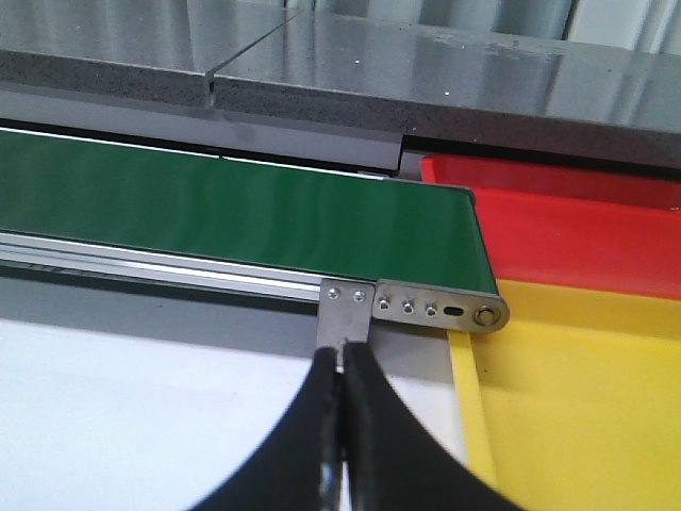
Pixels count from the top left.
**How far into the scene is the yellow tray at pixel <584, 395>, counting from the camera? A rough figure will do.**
Its depth is about 34cm.

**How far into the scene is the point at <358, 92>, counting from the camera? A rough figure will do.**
Its depth is about 59cm.

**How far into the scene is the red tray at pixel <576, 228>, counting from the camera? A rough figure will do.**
Its depth is about 55cm.

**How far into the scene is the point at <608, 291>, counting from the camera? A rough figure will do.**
Its depth is about 40cm.

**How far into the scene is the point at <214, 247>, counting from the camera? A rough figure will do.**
Its depth is about 33cm.

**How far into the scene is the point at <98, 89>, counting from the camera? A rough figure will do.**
Its depth is about 60cm.

